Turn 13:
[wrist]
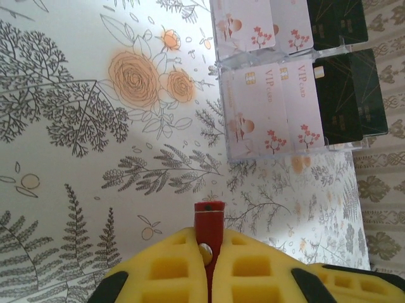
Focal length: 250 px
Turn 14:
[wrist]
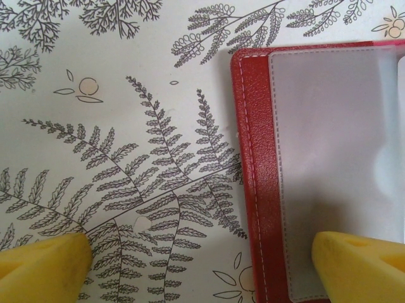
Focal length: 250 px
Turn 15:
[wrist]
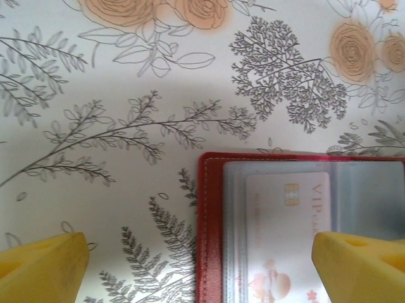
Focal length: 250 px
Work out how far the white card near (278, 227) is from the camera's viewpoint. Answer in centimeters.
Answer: 13.1 cm
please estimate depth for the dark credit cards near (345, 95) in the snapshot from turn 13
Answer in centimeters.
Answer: 23.4 cm
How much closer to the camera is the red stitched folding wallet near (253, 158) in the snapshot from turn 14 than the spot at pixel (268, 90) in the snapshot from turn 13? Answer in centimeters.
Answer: 13.8 cm
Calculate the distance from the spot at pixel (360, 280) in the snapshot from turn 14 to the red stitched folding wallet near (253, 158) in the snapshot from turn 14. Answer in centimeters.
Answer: 5.0 cm
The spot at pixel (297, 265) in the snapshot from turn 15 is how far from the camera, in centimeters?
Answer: 13.0 cm
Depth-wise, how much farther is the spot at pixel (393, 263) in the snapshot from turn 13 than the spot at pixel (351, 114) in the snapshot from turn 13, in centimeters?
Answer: 33.8 cm
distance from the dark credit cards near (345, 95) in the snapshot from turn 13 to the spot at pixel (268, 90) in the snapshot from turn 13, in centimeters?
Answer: 7.5 cm
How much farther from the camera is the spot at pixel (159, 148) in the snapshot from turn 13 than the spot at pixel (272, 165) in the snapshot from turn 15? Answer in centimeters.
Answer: 4.1 cm
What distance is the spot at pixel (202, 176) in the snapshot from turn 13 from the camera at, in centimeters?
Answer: 20.4 cm
